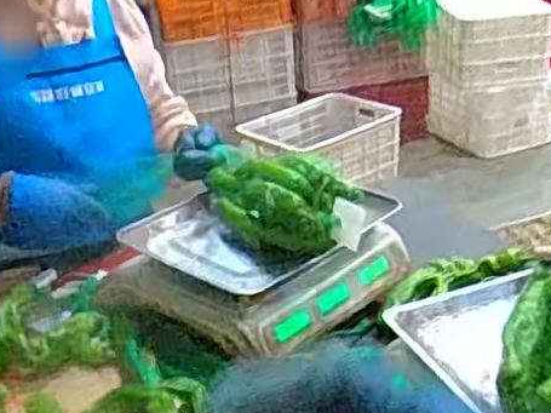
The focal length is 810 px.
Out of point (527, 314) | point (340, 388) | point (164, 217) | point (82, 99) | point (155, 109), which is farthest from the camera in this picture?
point (155, 109)

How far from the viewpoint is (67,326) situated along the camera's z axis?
1.065 m

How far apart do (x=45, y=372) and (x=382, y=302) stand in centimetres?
45.4

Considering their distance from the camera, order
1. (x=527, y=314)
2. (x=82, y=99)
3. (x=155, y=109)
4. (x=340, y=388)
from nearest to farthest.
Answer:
(x=340, y=388)
(x=527, y=314)
(x=82, y=99)
(x=155, y=109)

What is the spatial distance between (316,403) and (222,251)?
771mm

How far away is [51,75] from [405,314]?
62.6 cm

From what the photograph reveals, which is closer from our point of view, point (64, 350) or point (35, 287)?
point (64, 350)

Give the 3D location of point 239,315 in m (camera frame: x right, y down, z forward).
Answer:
(-0.043, 0.128, 0.944)

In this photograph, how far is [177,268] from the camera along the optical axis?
39.72 inches

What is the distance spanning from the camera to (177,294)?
99.4 centimetres

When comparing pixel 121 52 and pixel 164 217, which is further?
pixel 121 52

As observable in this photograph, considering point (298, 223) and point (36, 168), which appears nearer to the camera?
point (298, 223)

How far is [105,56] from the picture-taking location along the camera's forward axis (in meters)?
1.233

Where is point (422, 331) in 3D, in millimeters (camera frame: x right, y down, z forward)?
(160, 136, 880)

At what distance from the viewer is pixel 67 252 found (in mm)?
1250

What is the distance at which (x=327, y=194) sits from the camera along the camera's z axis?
3.288 ft

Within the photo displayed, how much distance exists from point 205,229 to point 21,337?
270 millimetres

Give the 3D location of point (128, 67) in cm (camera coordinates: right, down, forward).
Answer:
(-22.4, -21.2, 125.7)

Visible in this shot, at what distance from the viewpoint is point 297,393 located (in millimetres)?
259

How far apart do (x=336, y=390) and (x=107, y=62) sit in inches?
41.05

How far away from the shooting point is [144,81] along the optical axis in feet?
4.399

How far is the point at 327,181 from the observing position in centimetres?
100.0

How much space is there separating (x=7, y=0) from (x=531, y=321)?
2.744 feet
